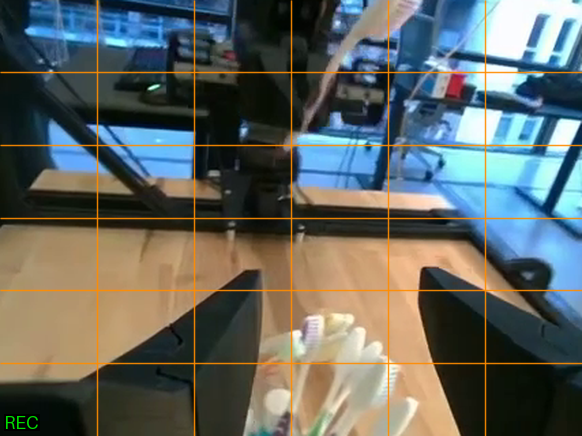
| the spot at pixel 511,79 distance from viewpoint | 3.773 m |
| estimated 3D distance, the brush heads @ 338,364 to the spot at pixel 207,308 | 0.210 m |
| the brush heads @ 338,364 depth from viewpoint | 0.275 m |
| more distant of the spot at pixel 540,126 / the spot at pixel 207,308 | the spot at pixel 540,126 |
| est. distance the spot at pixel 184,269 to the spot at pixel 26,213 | 0.234 m |
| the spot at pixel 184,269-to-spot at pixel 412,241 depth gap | 0.153 m |
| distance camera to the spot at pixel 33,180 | 0.660 m |
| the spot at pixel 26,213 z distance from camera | 0.607 m |
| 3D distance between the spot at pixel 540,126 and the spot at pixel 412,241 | 3.772 m |
